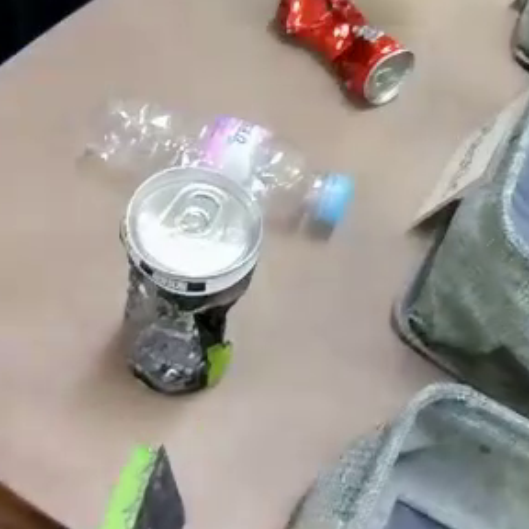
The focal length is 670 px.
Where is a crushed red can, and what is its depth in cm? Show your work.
Location: (316, 17)
Edges: (327, 60), (364, 16)
Size in the image = sqrt((364 - 327)^2 + (60 - 16)^2) = 57 px
Physical size: about 4.8 cm
Distance = focal length * physical size / size in the image = 670 * 4.8 / 57 = 56.4 cm
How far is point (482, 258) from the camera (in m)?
0.35
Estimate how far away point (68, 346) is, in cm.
34.6
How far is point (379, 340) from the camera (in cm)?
40.6
